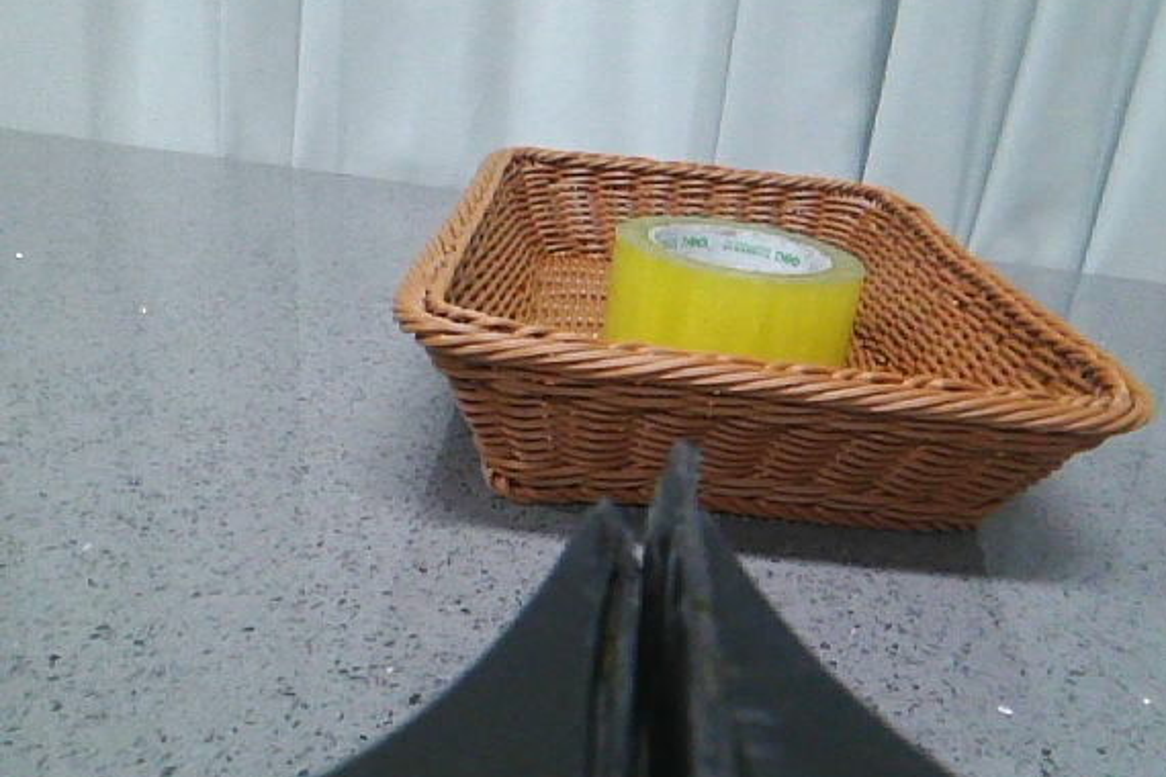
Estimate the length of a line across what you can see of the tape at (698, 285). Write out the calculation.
Real size ≈ 10.4 cm
Edges: (611, 272), (857, 304)
Apparent size = √((857 − 611)² + (304 − 272)²) = 248 px
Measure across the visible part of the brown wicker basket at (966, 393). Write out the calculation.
Real size ≈ 23.4 cm
Edges: (398, 315), (1118, 367)
Apparent size = √((1118 − 398)² + (367 − 315)²) = 722 px
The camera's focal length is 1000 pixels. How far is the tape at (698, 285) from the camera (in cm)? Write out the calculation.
Distance from the camera = focal length × real size ÷ apparent size = 1000 × 10.4 ÷ 248 = 41.9 cm
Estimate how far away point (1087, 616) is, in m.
0.317
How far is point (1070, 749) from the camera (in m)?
0.257
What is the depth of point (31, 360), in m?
0.388
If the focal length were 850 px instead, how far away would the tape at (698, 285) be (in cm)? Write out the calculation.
Distance from the camera = focal length × real size ÷ apparent size = 850 × 10.4 ÷ 248 = 35.6 cm
